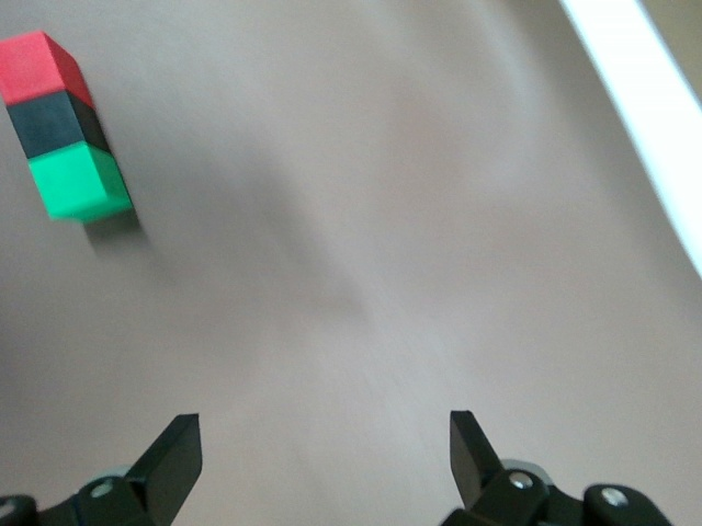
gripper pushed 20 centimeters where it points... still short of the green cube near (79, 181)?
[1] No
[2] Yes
1
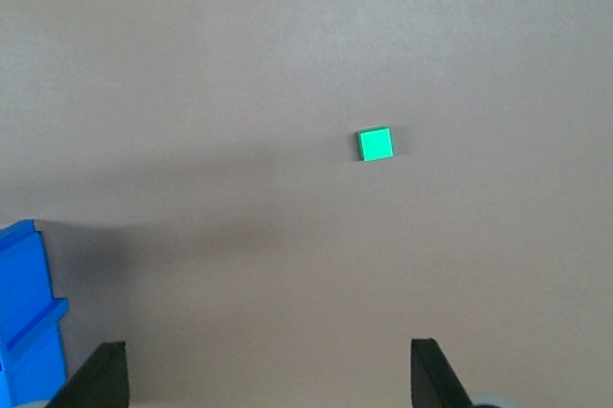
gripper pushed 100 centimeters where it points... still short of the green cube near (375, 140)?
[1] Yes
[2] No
2
